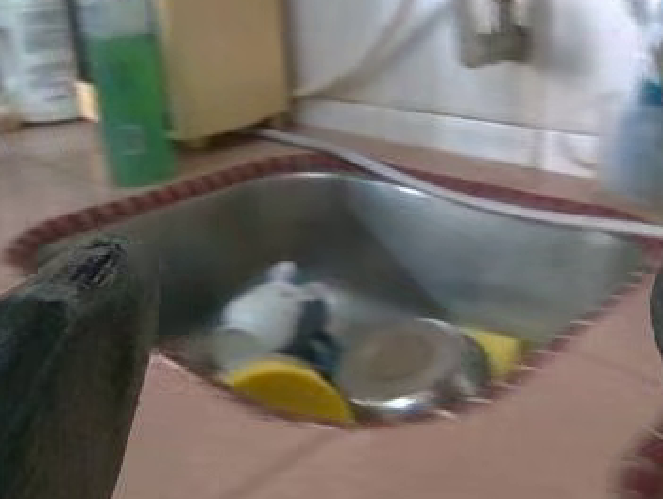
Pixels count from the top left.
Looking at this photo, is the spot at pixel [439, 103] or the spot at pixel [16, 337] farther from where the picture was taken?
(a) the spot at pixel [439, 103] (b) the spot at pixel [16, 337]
a
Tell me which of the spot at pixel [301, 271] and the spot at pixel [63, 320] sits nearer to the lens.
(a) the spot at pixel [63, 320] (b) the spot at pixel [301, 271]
a
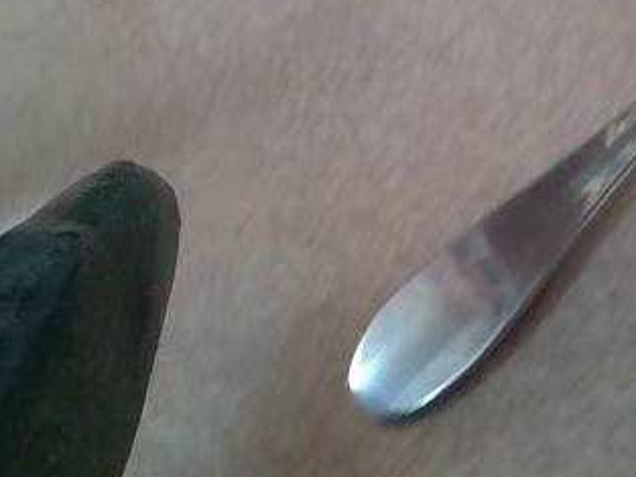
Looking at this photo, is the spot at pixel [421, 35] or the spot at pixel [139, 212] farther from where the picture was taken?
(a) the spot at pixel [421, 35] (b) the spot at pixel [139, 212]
a
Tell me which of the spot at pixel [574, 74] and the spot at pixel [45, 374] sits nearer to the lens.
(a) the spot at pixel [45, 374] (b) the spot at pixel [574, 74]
a
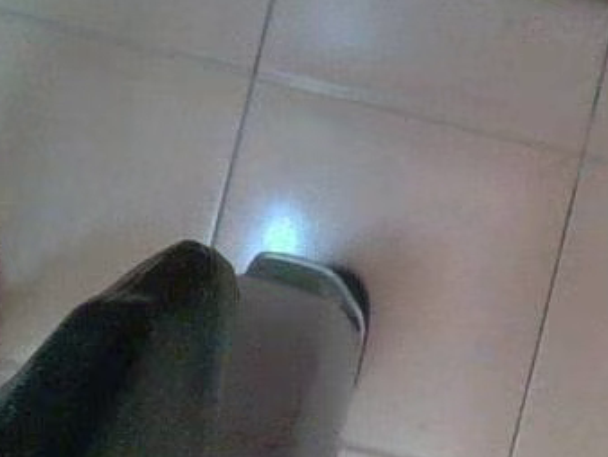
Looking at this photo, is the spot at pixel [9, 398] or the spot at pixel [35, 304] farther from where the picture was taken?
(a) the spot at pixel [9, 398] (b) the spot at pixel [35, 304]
b
